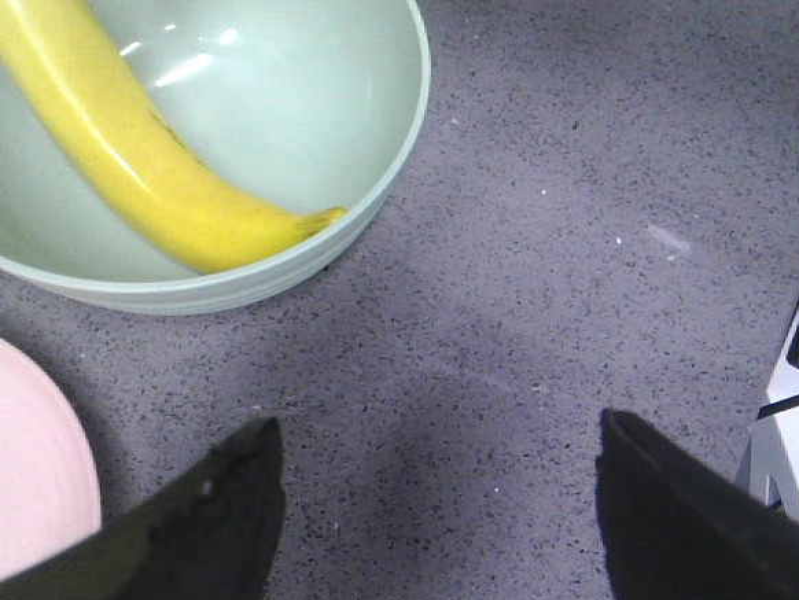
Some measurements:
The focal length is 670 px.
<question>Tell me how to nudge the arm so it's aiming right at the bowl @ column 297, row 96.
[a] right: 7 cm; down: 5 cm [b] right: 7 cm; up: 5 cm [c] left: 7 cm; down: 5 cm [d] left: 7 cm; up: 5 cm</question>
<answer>[d]</answer>
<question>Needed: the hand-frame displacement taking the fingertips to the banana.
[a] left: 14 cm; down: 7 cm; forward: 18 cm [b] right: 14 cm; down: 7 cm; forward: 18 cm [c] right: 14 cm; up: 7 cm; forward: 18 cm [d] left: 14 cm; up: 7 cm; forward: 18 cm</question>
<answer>[d]</answer>
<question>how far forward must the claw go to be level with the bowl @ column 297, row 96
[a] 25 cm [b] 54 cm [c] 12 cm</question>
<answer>[a]</answer>
